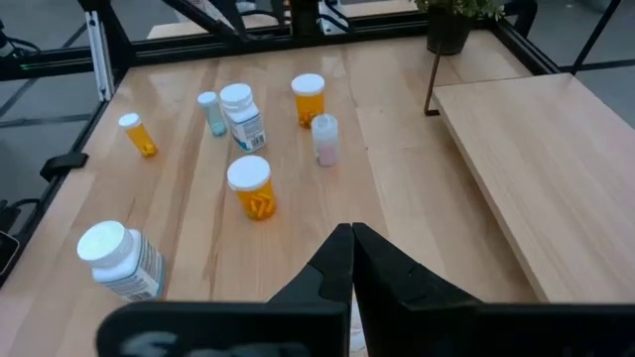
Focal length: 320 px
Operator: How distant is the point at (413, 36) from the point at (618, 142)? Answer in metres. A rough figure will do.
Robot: They're about 0.40 m apart.
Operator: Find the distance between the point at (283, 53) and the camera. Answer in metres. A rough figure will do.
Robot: Roughly 0.63 m from the viewpoint.
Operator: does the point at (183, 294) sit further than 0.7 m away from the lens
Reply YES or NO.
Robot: NO
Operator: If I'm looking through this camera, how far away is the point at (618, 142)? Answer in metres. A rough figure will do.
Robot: About 0.35 m.
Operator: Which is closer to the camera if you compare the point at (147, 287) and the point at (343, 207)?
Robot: That would be the point at (147, 287).
